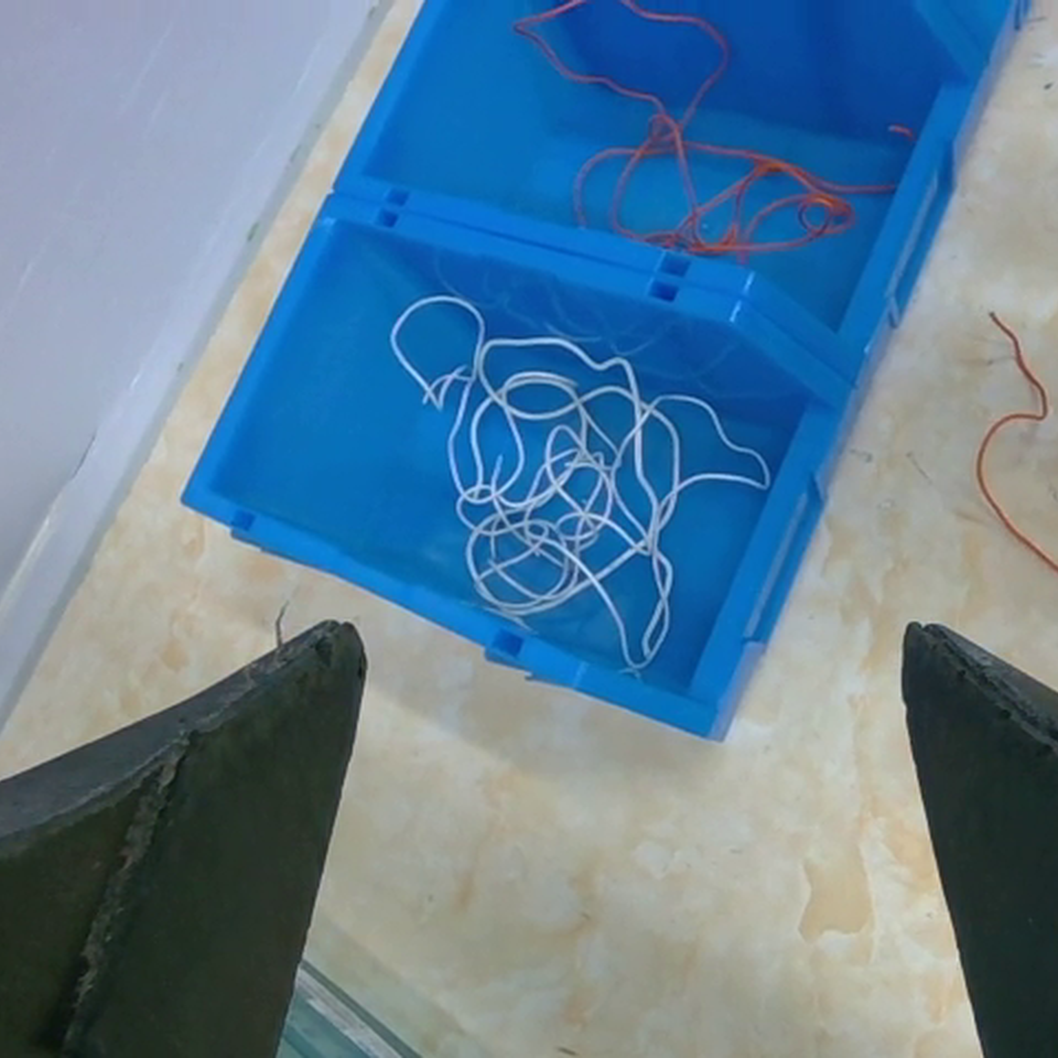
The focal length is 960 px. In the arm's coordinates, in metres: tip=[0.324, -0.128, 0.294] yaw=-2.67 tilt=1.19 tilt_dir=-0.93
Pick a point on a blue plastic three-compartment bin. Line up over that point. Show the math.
Blue plastic three-compartment bin: at (849, 93)
Going straight down, the gripper lands at: (888, 749)
Gap right in the image ≈ 0.010 m (as if seen from straight overhead; perspective puts the point's pixel left of the landing spot)
Gap up in the image ≈ 0.290 m
Image right, in the arm's axes = (cos(yaw), sin(yaw)) = (cos(-2.67), sin(-2.67)) = (-0.891, -0.454)
Image up, in the arm's axes = (-sin(yaw), cos(yaw)) = (0.454, -0.891)
Move = gap right × image right + gap up × image up = 0.010 × (-0.891, -0.454) + 0.290 × (0.454, -0.891) = (0.123, -0.263) m
Goal = tip + move = (0.324, -0.128) + (0.123, -0.263) = (0.447, -0.391) m
Length of the move = √(0.123² + (-0.263)²) = 0.290 m
Lined up before the move (within 0.02 m)? 0.290 ≥ 0.02, so no
